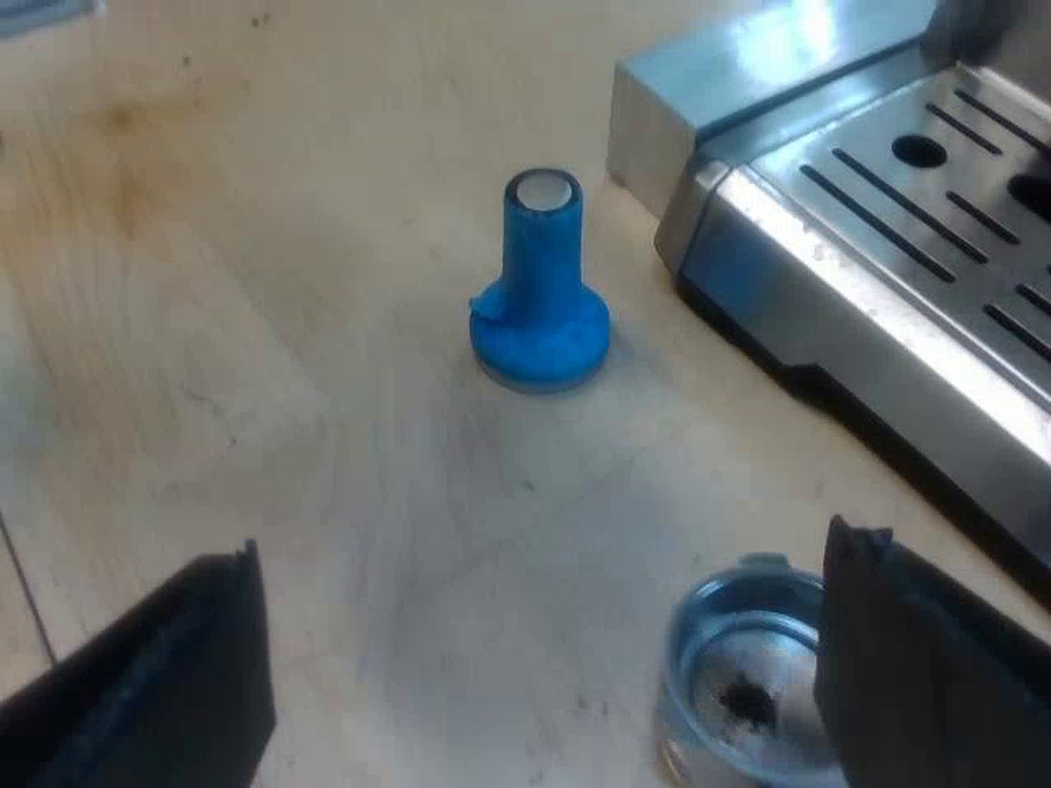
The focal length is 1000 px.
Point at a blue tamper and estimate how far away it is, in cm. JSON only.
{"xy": [537, 320], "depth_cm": 34.3}
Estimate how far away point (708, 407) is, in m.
0.353
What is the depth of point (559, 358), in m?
0.348
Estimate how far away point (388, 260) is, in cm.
39.6
